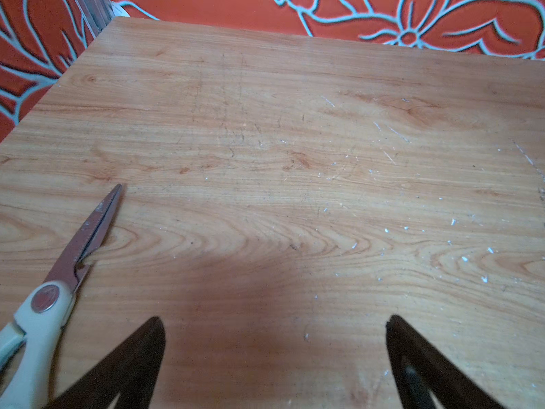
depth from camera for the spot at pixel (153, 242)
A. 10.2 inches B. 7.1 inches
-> B.
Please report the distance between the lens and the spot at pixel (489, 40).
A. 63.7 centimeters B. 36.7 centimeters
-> B.
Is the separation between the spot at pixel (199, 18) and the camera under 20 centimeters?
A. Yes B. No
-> B.
